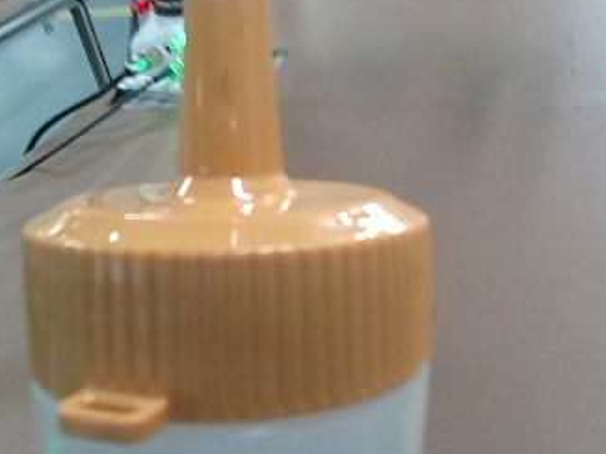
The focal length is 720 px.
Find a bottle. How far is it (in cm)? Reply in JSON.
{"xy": [233, 322], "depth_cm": 6.9}
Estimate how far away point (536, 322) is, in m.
0.57
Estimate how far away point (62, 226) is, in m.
0.08
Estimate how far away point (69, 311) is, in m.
0.07
